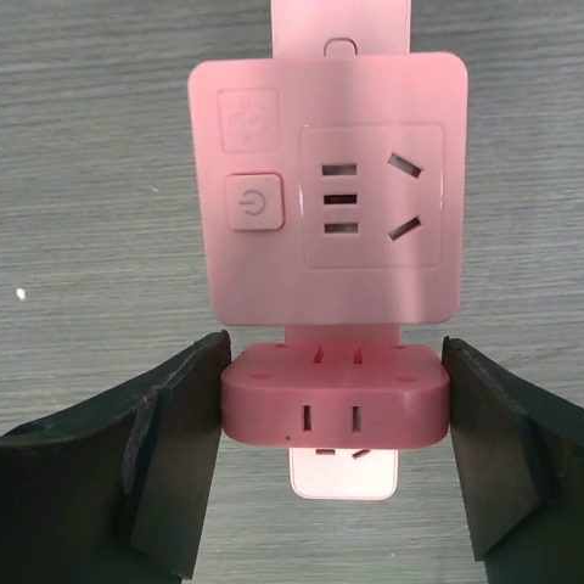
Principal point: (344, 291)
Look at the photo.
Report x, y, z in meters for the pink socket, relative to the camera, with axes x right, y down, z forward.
(-0.003, -0.022, 0.111)
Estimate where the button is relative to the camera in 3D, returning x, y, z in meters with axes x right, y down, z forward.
(-0.021, -0.020, 0.111)
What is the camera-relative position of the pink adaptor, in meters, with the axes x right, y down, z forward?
(-0.002, 0.027, 0.112)
